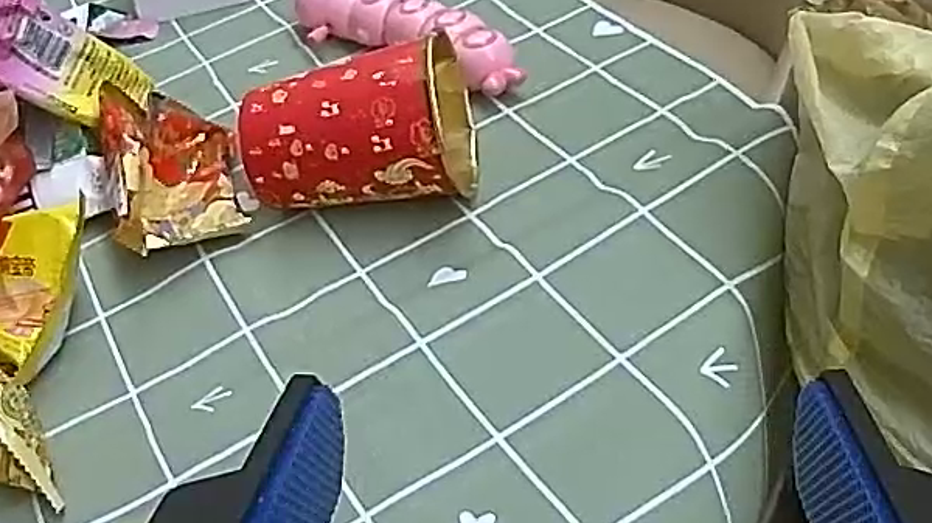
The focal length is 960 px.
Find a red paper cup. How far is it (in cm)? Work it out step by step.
Pixel: (379, 124)
Endpoints: (346, 59), (361, 201)
Apparent size = √((361 − 346)² + (201 − 59)²) = 143 px
True size ≈ 5.5 cm
Distance from the camera = focal length × true size / apparent size = 960 × 5.5 / 143 = 36.9 cm
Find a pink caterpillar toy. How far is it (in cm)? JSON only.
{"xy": [336, 5], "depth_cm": 47.9}
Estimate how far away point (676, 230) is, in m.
0.363
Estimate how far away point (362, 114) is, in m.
0.353
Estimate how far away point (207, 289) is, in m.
0.359
